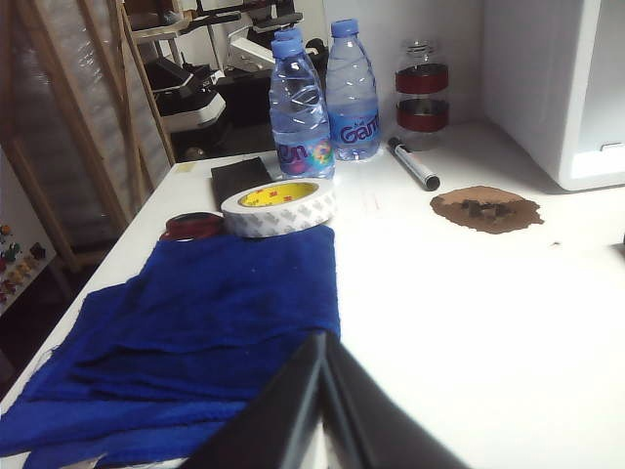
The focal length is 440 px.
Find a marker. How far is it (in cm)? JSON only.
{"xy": [431, 181], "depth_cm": 48.4}
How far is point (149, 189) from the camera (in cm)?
219.0
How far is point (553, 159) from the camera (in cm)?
44.0
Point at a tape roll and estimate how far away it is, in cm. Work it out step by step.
Pixel: (274, 209)
Edge pixels: (225, 217), (334, 198)
Size in the image = √((334 - 225)² + (217 - 198)²) = 111 px
Actual size ≈ 10.9 cm
Depth = focal length × actual size / size in the image = 440 × 10.9 / 111 = 43.2 cm
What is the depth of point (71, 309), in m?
0.397
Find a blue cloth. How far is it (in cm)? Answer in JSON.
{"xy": [168, 351], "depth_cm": 30.8}
